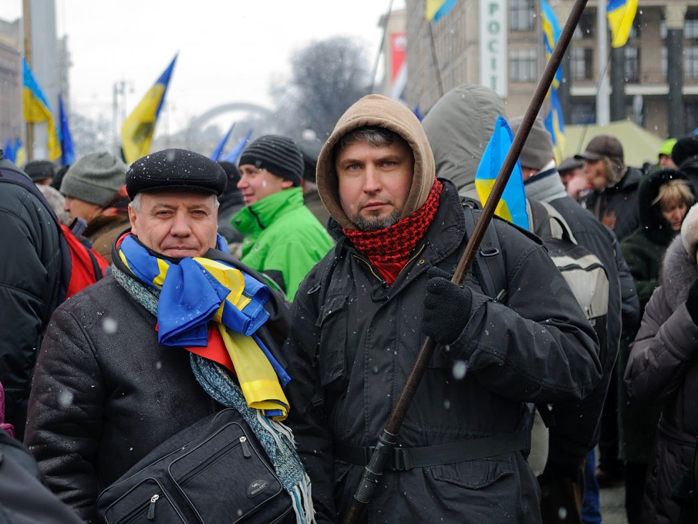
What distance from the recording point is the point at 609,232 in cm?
424

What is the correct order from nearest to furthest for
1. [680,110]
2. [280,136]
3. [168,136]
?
[280,136], [680,110], [168,136]

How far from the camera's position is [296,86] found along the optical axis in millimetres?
67490

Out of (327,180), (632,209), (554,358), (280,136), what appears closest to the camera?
(554,358)

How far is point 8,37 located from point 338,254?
81340mm

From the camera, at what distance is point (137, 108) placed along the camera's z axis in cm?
784

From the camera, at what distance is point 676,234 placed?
209 inches

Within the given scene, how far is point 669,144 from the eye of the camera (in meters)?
8.67

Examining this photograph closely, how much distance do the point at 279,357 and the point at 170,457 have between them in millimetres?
509

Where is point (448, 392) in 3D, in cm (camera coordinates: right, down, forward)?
(28, 36, 239)

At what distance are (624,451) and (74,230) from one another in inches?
126

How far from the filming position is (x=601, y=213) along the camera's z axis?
274 inches

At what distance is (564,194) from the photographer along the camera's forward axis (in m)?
4.15

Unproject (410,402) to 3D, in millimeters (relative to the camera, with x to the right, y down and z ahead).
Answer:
(165, 376, 2305)

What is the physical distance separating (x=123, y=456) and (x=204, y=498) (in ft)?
1.02

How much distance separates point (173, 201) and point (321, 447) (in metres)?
0.89

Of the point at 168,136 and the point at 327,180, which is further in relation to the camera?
the point at 168,136

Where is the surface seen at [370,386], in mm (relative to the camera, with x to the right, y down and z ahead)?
(61, 351, 2432)

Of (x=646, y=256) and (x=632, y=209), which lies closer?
(x=646, y=256)

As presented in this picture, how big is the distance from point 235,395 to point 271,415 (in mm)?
122

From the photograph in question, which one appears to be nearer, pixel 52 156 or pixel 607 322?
pixel 607 322

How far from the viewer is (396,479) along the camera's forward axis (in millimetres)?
2374

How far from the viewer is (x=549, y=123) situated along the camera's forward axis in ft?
31.3
